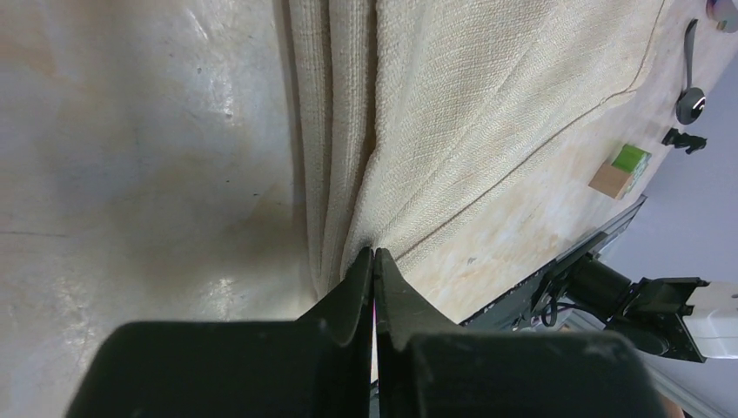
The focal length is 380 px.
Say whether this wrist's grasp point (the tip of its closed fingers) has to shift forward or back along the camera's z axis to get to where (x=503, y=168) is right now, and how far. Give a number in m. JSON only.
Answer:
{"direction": "forward", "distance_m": 0.044}

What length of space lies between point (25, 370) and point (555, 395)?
4.38 inches

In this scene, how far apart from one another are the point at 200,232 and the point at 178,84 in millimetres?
38

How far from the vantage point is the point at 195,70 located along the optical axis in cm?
7.5

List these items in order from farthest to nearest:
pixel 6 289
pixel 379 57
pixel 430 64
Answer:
1. pixel 430 64
2. pixel 379 57
3. pixel 6 289

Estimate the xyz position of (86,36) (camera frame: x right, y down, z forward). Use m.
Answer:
(-0.048, -0.029, 0.062)

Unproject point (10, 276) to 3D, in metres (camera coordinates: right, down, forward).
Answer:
(-0.072, 0.013, 0.073)

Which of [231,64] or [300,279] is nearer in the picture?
[231,64]

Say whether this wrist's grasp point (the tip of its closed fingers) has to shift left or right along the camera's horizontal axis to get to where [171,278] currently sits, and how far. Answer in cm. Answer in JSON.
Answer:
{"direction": "left", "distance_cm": 5.3}

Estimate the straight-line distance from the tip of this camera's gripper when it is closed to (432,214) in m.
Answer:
0.036

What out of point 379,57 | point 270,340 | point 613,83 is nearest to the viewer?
point 270,340

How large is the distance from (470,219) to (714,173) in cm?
64.1

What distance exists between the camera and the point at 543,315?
489 mm

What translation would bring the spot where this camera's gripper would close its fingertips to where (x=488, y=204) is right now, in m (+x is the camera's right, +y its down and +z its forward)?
(0.061, -0.022, 0.054)

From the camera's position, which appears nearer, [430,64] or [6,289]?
[6,289]

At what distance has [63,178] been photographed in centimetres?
7.0

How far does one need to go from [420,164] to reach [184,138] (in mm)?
83

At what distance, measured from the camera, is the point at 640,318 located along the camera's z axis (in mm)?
411

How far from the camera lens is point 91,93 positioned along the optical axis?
6.6 cm

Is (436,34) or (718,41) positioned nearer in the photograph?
(436,34)

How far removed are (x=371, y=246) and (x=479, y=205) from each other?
79 millimetres

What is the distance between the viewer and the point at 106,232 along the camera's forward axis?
81 millimetres

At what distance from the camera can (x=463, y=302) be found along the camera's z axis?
0.282 metres

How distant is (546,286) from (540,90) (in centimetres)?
30.7

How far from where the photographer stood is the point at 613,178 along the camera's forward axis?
337 mm

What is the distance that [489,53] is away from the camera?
134 mm

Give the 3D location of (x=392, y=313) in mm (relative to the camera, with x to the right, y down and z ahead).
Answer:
(4, 23, 84)
